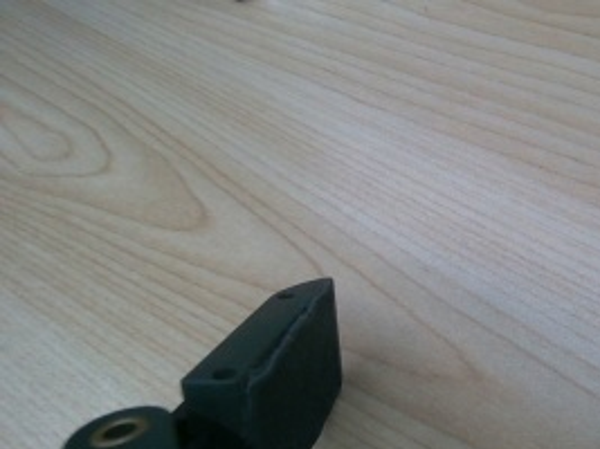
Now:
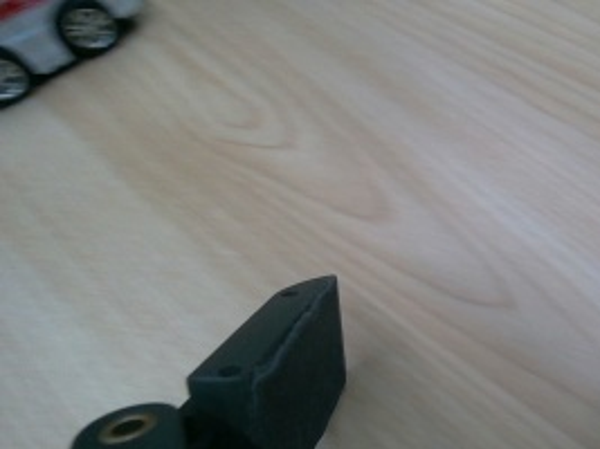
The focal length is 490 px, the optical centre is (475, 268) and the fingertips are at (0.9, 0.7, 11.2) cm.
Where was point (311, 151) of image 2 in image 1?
[128, 174]
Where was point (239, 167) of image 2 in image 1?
[51, 198]
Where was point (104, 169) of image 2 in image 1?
out of view
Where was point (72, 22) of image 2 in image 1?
out of view
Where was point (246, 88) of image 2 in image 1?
[57, 120]
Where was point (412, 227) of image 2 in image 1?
[232, 232]
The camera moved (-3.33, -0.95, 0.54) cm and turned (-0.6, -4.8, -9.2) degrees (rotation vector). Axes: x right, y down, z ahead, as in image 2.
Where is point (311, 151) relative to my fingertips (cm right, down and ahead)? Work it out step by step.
Match in image 1: (128, 174)
Lens distortion: small
With the camera's turn undone = (128, 174) rotated by (0.6, 4.8, 9.2) degrees = (204, 125)
Disparity in x = 204 - 311 = -107 px
Pixels from centre = 204 - 475 = -271 px
Depth = (focal length · move right - pixels from centre · move ahead) / disparity = (490 · (-3.33) - (-271) · 0.54) / (-107) = (-1631.7 - (-146.34)) / (-107) = -1485.36 / (-107) = 13.9 cm
Right of the camera = (x - centre x) · depth / focal length = (311 - 475) · 13.9 / 490 = -4.7 cm
Down from the camera = (y - centre y) · depth / focal length = (151 - 268) · 13.9 / 490 = -3.3 cm
Offset = (right, down, depth) - fingertips = (-4.7, -3.3, 13.9) - (0.9, 0.7, 11.2) = (-5.6, -4.0, 2.7) cm
Would the fingertips close on that exact spot? no
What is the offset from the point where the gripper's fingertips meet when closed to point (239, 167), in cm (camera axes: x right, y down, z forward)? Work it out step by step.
Match in image 1: (51, 198)
Lens distortion: small
With the camera's turn undone = (51, 198) rotated by (0.6, 4.8, 9.2) degrees = (133, 138)
Disparity in x = 133 - 239 = -106 px
Pixels from centre = 133 - 475 = -342 px
Depth = (focal length · move right - pixels from centre · move ahead) / disparity = (490 · (-3.33) - (-342) · 0.54) / (-106) = (-1631.7 - (-184.68)) / (-106) = -1447.02 / (-106) = 13.7 cm
Right of the camera = (x - centre x) · depth / focal length = (239 - 475) · 13.7 / 490 = -6.6 cm
Down from the camera = (y - centre y) · depth / focal length = (167 - 268) · 13.7 / 490 = -2.8 cm
Offset = (right, down, depth) - fingertips = (-6.6, -2.8, 13.7) - (0.9, 0.7, 11.2) = (-7.5, -3.5, 2.5) cm
Would the fingertips close on that exact spot? no
